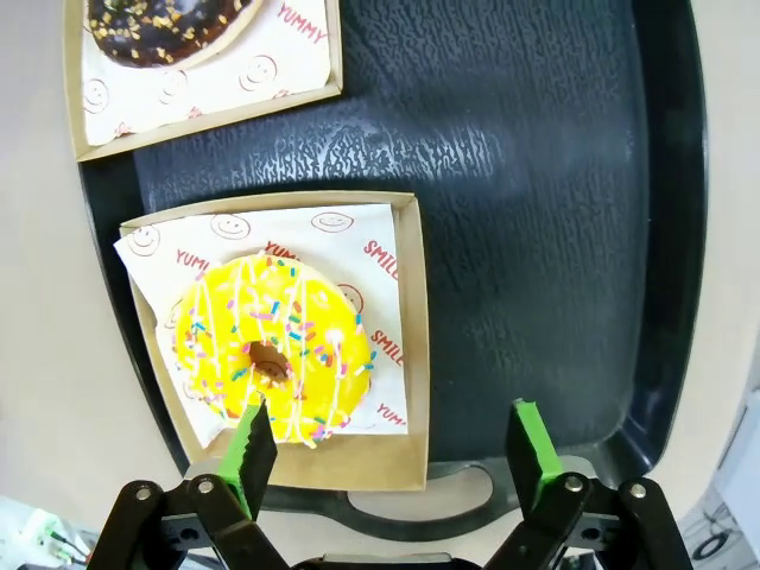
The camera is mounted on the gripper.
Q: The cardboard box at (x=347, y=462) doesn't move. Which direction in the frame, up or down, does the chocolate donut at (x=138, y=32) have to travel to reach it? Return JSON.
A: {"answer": "down"}
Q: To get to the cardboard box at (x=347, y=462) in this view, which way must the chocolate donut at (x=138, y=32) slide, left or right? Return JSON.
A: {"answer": "right"}
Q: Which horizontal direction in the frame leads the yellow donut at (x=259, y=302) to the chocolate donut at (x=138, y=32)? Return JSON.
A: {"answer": "left"}
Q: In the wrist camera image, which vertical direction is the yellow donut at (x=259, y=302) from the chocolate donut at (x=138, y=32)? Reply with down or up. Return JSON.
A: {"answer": "down"}
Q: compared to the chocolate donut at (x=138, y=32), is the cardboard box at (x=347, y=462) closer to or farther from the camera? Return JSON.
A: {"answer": "farther"}
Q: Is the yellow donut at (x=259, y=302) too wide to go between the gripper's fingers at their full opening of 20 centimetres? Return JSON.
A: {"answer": false}
